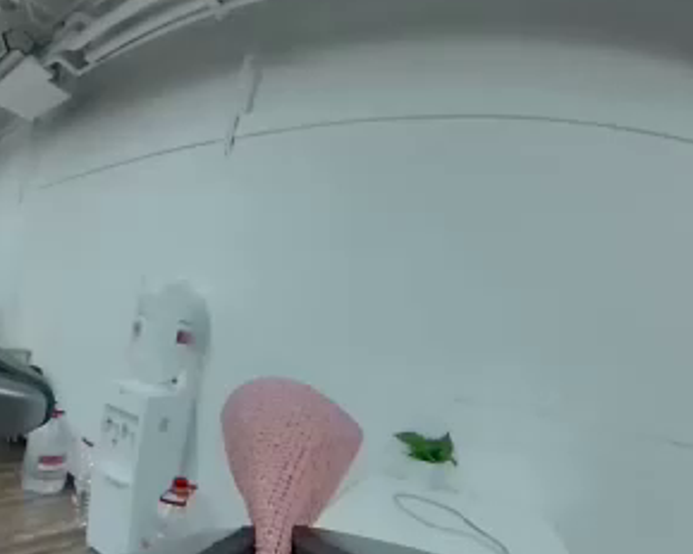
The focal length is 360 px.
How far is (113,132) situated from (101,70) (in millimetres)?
1066

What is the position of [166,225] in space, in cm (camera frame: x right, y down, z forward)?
(-96.9, -30.9, 184.3)

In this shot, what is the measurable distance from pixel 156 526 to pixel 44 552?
0.638 metres

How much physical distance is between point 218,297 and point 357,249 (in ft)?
2.203

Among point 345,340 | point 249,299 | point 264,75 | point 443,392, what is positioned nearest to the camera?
point 443,392

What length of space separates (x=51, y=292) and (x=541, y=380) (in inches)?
115.11

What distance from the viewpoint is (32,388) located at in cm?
13.6

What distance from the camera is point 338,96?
5.669ft

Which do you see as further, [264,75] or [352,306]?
[264,75]

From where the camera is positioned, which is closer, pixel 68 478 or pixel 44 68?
pixel 68 478

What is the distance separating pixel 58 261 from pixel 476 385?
273.1cm

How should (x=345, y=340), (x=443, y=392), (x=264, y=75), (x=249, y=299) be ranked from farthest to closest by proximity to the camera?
(x=264, y=75), (x=249, y=299), (x=345, y=340), (x=443, y=392)

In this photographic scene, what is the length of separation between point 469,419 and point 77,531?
192.9 centimetres

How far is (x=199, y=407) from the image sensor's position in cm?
147.1

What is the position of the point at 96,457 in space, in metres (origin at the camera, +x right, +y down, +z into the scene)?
(-1.109, 0.779, 1.242)

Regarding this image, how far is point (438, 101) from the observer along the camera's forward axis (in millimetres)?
1559

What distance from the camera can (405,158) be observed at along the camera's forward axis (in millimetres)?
1524

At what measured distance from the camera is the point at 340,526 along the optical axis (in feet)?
2.198

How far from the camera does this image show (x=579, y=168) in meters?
1.306

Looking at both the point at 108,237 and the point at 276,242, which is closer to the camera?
the point at 276,242

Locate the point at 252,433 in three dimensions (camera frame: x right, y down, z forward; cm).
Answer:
(-3.2, 5.3, 11.2)

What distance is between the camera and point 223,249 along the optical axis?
1.670 m

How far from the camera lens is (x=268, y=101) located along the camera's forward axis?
1.862 metres
